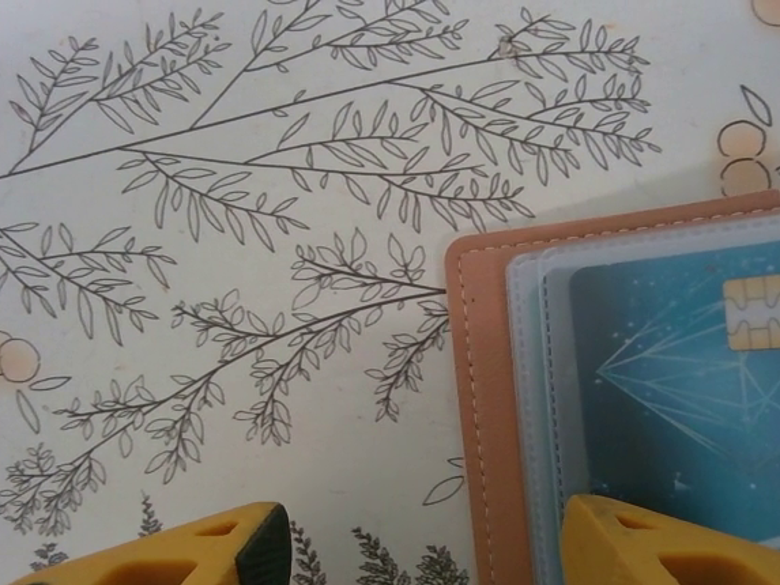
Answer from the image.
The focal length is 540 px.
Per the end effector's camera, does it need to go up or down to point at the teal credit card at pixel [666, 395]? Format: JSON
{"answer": "up"}

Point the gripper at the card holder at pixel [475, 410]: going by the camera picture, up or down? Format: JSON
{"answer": "up"}

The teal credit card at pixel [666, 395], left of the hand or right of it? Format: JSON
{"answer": "right"}

